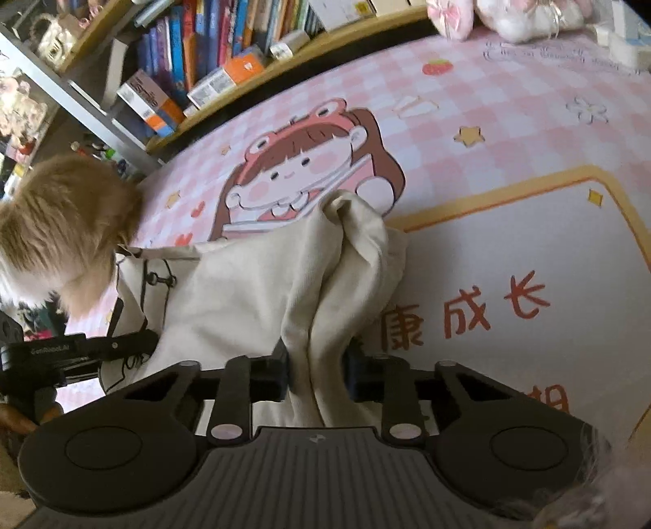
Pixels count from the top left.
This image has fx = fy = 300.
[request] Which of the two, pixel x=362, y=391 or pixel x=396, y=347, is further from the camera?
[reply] Pixel x=396, y=347
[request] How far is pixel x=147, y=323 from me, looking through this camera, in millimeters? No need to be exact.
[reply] 223 mm
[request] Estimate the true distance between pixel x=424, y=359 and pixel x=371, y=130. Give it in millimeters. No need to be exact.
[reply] 211 mm
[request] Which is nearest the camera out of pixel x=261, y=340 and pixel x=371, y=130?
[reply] Pixel x=261, y=340
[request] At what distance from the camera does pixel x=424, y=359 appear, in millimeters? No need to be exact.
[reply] 150 mm
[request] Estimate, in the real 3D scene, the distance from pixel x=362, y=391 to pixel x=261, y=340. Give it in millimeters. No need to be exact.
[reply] 92 mm
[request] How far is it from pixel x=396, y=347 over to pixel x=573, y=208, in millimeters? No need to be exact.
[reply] 143 mm
